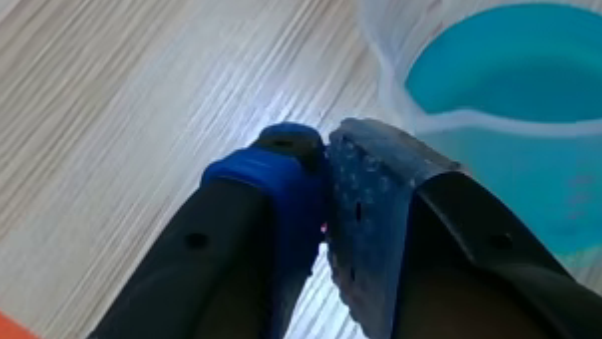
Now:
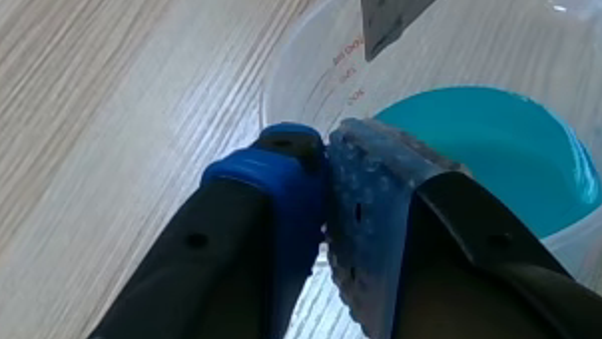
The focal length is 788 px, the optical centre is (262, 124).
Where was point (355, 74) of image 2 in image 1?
out of view
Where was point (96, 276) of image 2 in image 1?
[161, 179]
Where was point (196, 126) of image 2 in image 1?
[262, 43]
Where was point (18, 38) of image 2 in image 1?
out of view
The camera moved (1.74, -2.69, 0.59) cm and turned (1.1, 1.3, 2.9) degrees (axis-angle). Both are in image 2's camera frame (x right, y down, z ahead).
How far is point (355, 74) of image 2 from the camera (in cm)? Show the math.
In image 1: out of view, so can't triangulate
Depth ≈ 23.3 cm
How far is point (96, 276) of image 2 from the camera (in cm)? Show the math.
In image 1: (161, 179)
Lens distortion: small
Corrected for the turn = (161, 179) rotated by (-1.1, -1.3, -2.9) degrees = (146, 200)
Disparity in y = 200 − 276 = -76 px
Pixels from centre = 200 − 124 = 76 px
Depth = (focal length × move down − pixels from centre × move ahead) ÷ disparity = (788 × (-2.69) − 76 × 0.59) ÷ (-76) = (-2119.72 − 44.84) ÷ (-76) = -2164.56 ÷ (-76) = 28.5 cm
